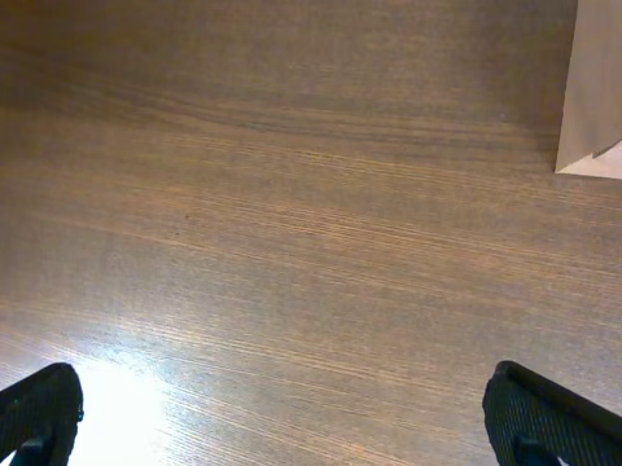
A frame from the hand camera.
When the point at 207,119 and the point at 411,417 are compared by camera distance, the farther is the point at 207,119.
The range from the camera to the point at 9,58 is 0.40 m.
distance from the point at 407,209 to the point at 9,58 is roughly 0.41 m
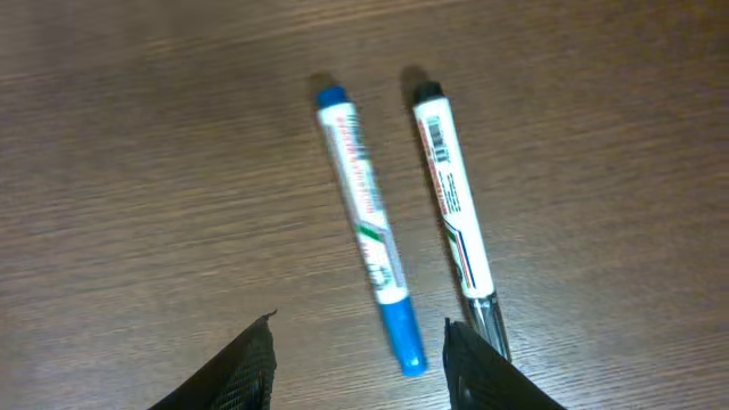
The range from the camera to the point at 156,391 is 0.19 m.
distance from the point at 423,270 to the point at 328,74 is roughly 0.11 m
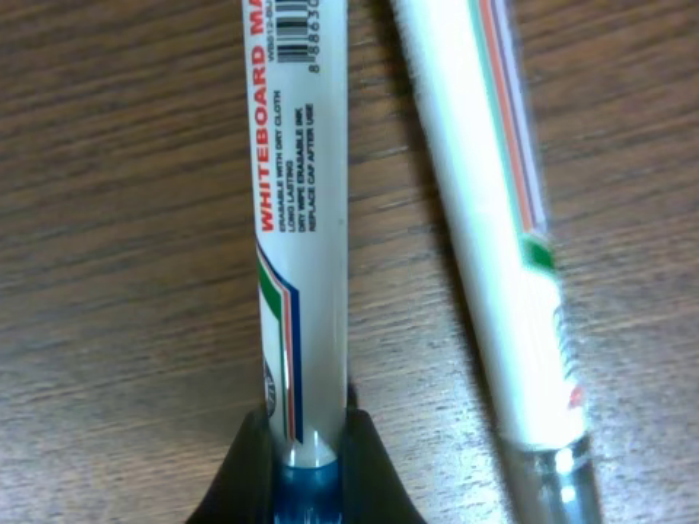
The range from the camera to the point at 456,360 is 0.10 m.
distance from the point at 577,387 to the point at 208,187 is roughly 0.08 m
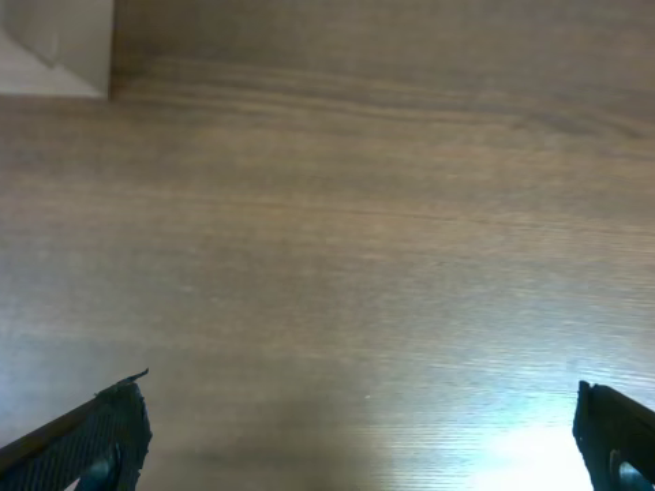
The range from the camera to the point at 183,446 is 0.33 m.
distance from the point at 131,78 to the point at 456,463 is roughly 0.37 m
